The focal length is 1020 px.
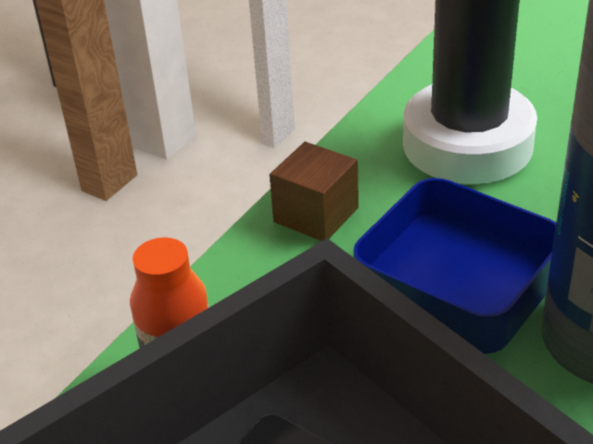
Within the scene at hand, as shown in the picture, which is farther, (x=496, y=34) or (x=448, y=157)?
(x=448, y=157)

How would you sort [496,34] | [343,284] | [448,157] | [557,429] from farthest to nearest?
[448,157]
[496,34]
[343,284]
[557,429]

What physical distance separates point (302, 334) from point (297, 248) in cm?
11.0

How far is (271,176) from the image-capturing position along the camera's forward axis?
70.2 cm

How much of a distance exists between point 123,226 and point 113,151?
153 mm

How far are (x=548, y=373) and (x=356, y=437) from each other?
0.125 m

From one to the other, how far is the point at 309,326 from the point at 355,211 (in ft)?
0.484

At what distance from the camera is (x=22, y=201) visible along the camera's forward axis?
6.858ft

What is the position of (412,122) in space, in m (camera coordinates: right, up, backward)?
(0.086, 0.074, -0.755)

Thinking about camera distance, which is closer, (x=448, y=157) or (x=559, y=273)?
(x=559, y=273)

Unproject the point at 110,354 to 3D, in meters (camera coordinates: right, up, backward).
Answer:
(-0.116, -0.083, -0.640)

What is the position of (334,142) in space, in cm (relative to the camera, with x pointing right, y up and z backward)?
(3.0, 6.2, -80.0)

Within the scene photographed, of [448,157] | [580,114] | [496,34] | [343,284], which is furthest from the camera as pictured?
[448,157]

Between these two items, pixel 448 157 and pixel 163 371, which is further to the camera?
pixel 448 157

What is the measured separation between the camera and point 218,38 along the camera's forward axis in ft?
8.378

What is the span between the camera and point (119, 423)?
53.9 centimetres

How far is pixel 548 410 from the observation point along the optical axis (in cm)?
49.5

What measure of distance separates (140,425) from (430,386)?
158 mm

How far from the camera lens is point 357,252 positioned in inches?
25.86

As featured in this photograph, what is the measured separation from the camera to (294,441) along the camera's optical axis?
56.7 cm

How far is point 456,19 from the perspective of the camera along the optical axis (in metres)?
0.688

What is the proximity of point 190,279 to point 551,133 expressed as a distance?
0.360 metres

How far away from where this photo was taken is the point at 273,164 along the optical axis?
2.141 m
